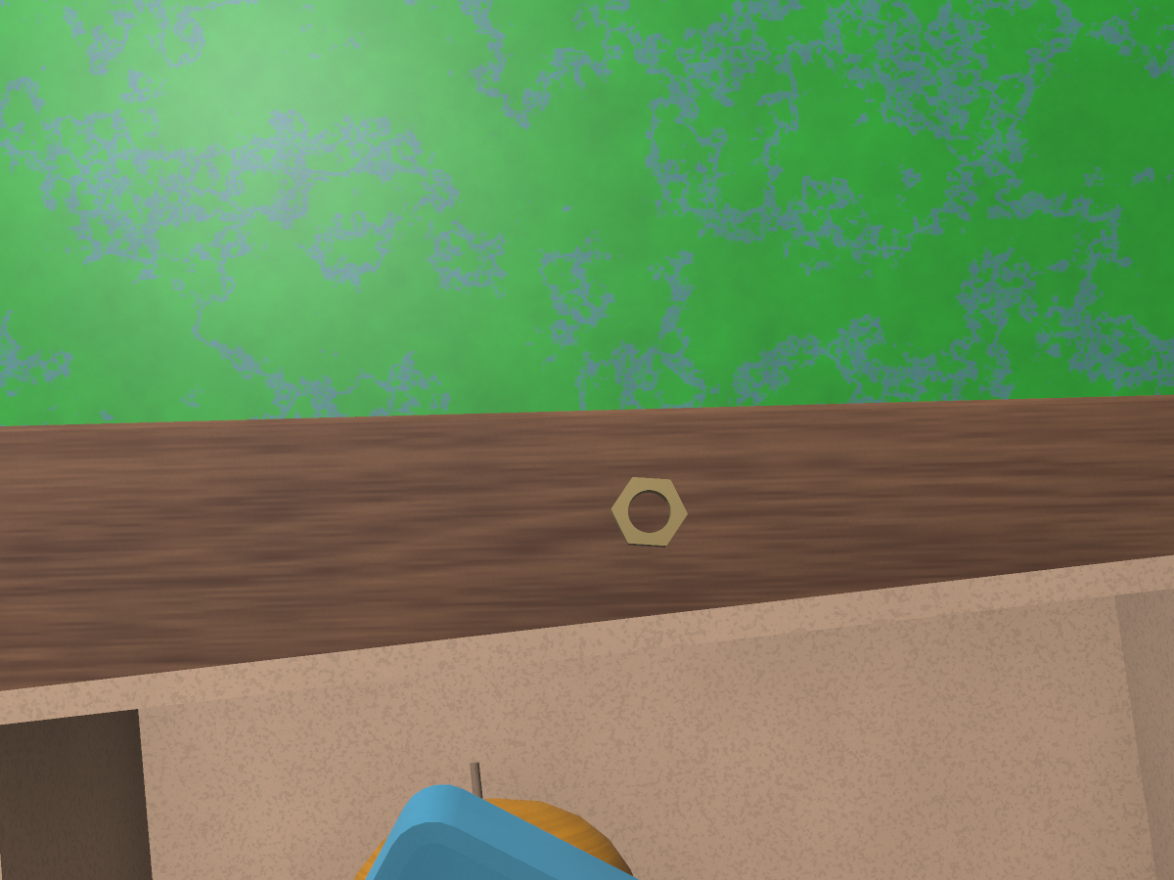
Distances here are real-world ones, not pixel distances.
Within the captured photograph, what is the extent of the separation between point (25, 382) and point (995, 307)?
0.705 metres

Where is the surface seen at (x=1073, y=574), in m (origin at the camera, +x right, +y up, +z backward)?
(0.108, -0.030, -0.366)

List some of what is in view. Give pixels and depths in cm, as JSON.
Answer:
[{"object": "nut", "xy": [660, 490], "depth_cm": 47.9}]

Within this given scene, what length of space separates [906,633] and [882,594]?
120mm

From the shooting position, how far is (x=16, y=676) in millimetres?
484

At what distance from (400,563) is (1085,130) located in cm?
88.2

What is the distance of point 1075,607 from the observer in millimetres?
481

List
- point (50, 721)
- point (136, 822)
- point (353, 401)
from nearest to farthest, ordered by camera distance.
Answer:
point (50, 721), point (136, 822), point (353, 401)

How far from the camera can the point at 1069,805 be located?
475 millimetres

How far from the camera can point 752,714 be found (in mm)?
478

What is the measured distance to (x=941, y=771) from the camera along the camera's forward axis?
476mm

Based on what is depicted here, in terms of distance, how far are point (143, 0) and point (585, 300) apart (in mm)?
400

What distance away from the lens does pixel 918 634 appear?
0.481 metres

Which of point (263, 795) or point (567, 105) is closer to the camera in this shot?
point (263, 795)

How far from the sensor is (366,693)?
1.574 ft

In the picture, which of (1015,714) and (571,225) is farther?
(571,225)

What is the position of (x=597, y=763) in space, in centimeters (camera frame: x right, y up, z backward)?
(0.3, -9.3, -47.7)

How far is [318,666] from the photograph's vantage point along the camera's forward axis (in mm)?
365
